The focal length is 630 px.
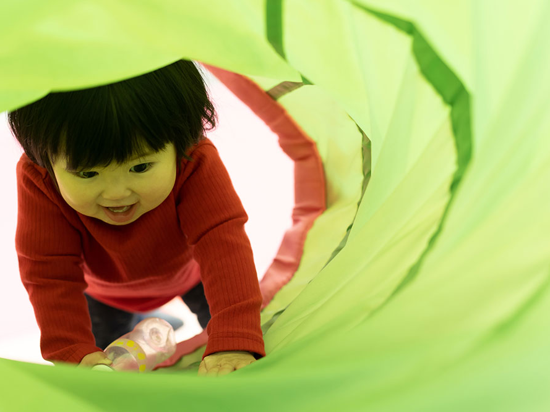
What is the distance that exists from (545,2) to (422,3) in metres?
0.15

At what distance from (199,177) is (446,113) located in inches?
15.4

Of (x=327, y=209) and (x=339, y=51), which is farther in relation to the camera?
(x=327, y=209)

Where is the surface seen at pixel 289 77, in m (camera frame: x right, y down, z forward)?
(0.02, -0.21, 1.06)

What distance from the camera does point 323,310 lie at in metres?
0.76

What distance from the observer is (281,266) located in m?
1.28

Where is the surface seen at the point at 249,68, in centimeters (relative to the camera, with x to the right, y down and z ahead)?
(-4, -20, 93)

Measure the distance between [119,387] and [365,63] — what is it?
57cm

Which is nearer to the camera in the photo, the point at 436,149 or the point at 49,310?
the point at 436,149

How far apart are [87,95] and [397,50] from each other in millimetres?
386

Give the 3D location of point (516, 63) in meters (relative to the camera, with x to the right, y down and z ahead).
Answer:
(0.24, -0.14, 0.63)

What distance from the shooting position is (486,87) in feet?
2.19

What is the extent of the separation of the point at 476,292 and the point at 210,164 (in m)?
0.51

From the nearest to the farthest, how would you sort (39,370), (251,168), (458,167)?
(39,370), (458,167), (251,168)

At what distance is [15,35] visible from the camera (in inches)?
20.4

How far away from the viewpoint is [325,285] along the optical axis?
2.72 feet

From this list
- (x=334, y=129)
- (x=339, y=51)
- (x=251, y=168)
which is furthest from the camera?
(x=251, y=168)

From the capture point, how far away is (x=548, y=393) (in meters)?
0.48

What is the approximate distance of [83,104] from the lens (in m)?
0.73

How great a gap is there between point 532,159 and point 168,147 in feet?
1.46

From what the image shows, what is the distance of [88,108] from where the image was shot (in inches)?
28.8

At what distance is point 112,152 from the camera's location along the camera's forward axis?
29.7 inches

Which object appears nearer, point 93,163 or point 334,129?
point 93,163
